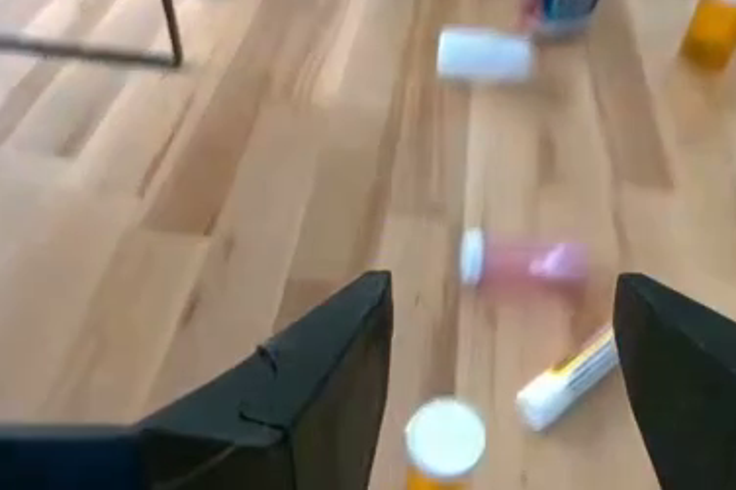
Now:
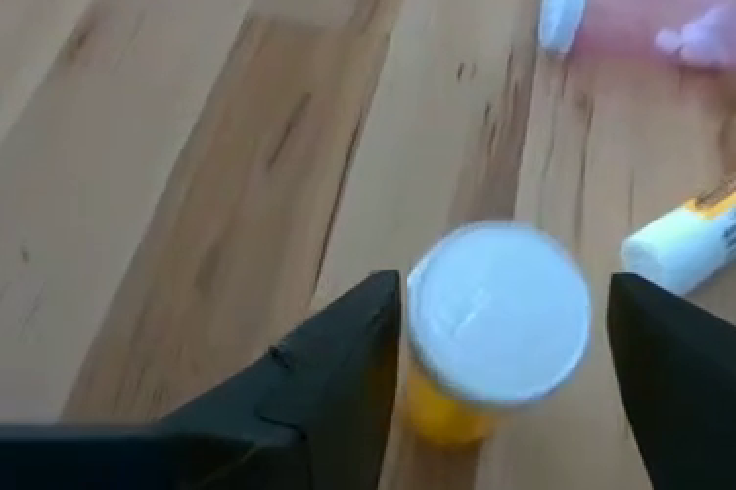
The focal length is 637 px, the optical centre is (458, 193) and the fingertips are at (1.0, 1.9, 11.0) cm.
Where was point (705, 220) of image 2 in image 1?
[559, 377]
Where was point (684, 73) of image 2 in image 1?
[547, 287]
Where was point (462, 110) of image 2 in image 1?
[420, 324]
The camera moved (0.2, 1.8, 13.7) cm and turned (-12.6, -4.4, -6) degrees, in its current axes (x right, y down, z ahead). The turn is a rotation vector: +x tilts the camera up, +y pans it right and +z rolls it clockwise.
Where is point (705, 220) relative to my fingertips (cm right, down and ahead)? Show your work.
Same point in image 1: (559, 377)
Lens distortion: small
With the camera's turn undone = (559, 377) rotated by (12.6, 4.4, 6) degrees = (593, 245)
Disparity in x = 593 - 705 = -112 px
Pixels from centre = 593 - 458 = 135 px
Depth = (focal length * move right - pixels from centre * move ahead) / disparity = (637 * 0.2 - 135 * 13.7) / (-112) = (127.4 - 1849.5) / (-112) = -1722.1 / (-112) = 15.4 cm
Right of the camera = (x - centre x) * depth / focal length = (705 - 458) * 15.4 / 637 = 6.0 cm
Down from the camera = (y - centre y) * depth / focal length = (220 - 193) * 15.4 / 637 = 0.7 cm
Offset = (right, down, depth) - fingertips = (6.0, 0.7, 15.4) - (1.0, 1.9, 11.0) = (5.0, -1.2, 4.4) cm
Between the fingers? no
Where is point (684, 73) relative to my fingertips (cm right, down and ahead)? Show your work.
Same point in image 1: (547, 287)
Lens distortion: small
With the camera's turn undone = (547, 287) rotated by (12.6, 4.4, 6) degrees = (593, 158)
Disparity in x = 593 - 684 = -91 px
Pixels from centre = 593 - 458 = 135 px
Depth = (focal length * move right - pixels from centre * move ahead) / disparity = (637 * 0.2 - 135 * 13.7) / (-91) = (127.4 - 1849.5) / (-91) = -1722.1 / (-91) = 18.9 cm
Right of the camera = (x - centre x) * depth / focal length = (684 - 458) * 18.9 / 637 = 6.7 cm
Down from the camera = (y - centre y) * depth / focal length = (73 - 193) * 18.9 / 637 = -3.6 cm
Offset = (right, down, depth) - fingertips = (6.7, -3.6, 18.9) - (1.0, 1.9, 11.0) = (5.7, -5.5, 7.9) cm
Between the fingers? no
